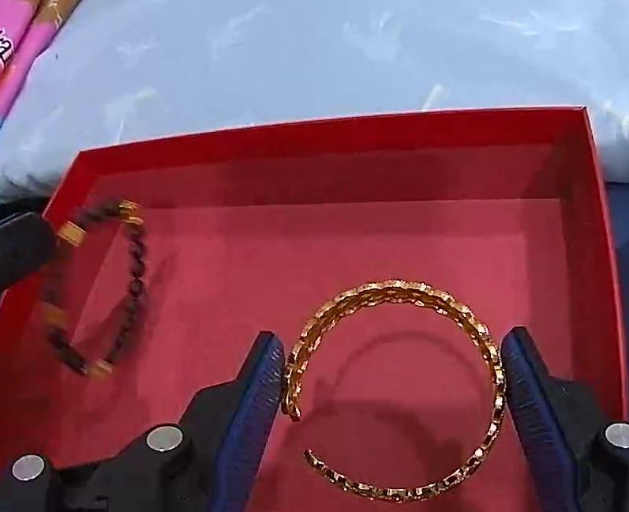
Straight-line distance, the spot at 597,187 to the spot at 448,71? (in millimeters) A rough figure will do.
Around 98 millimetres, point to point.
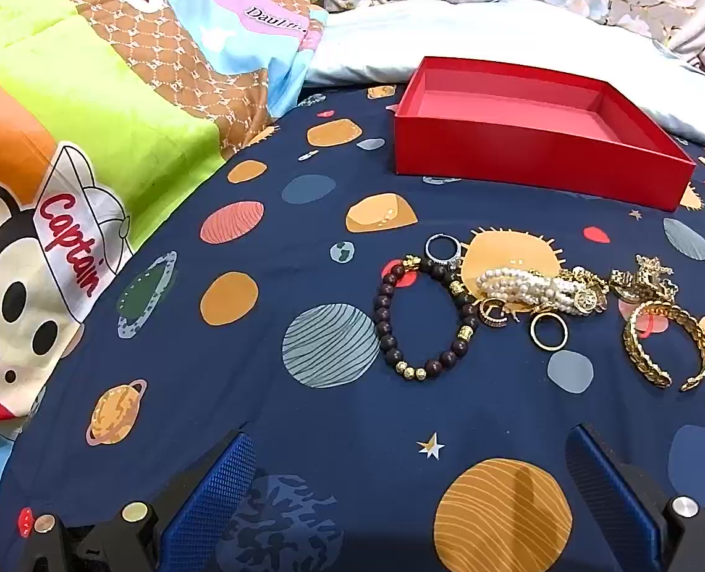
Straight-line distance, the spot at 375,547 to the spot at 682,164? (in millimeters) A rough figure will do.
Around 317 millimetres, point to point.
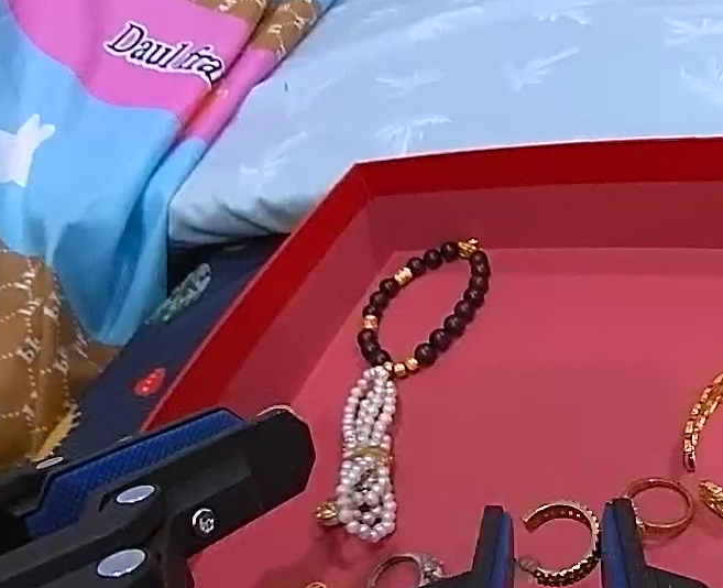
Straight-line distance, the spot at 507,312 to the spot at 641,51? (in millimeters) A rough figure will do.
Around 173 millimetres, point to point.
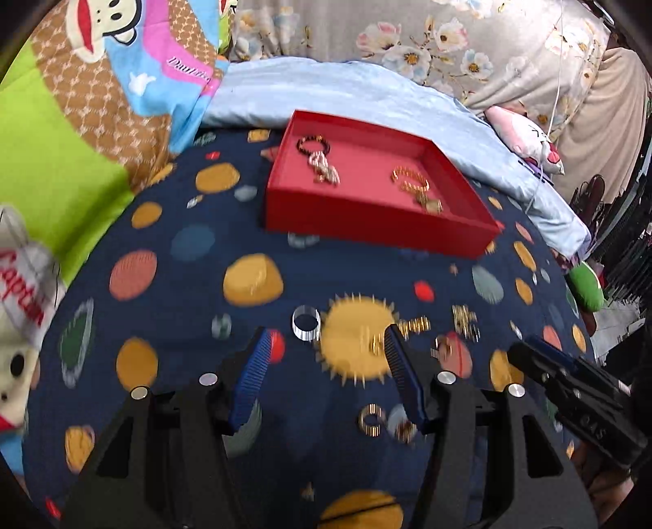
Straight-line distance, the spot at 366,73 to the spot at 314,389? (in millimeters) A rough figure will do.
Around 1124 millimetres, point to point.
